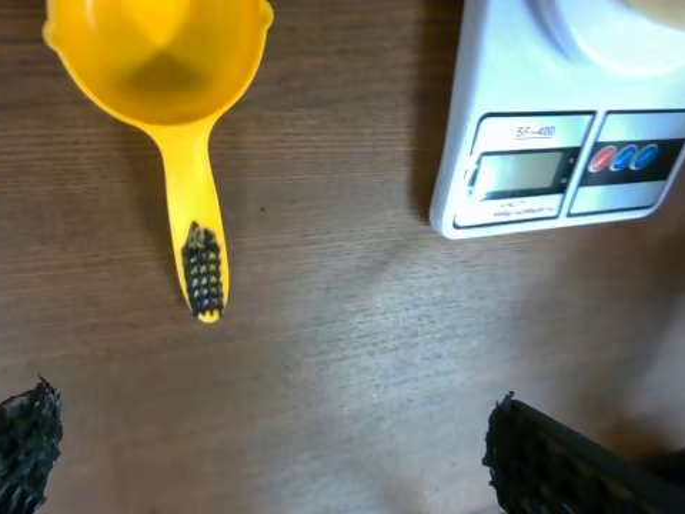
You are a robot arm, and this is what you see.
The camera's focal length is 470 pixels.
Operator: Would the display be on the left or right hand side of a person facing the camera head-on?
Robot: left
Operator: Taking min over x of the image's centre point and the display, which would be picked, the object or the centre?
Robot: the centre
